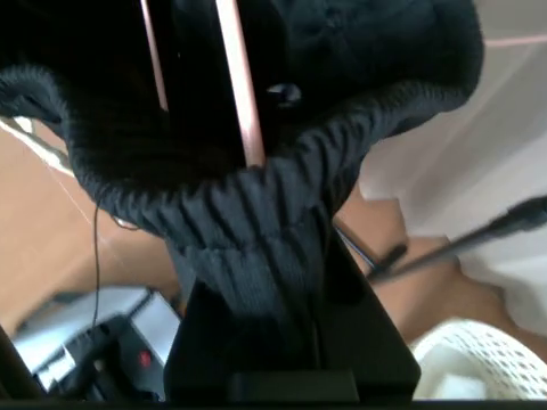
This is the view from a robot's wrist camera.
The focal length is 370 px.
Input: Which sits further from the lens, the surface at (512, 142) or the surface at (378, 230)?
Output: the surface at (378, 230)
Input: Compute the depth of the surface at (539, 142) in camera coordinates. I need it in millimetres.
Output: 685 mm
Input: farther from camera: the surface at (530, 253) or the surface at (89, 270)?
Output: the surface at (89, 270)
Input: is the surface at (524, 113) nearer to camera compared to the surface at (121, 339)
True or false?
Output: true
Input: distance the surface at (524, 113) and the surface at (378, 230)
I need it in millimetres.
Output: 597 mm
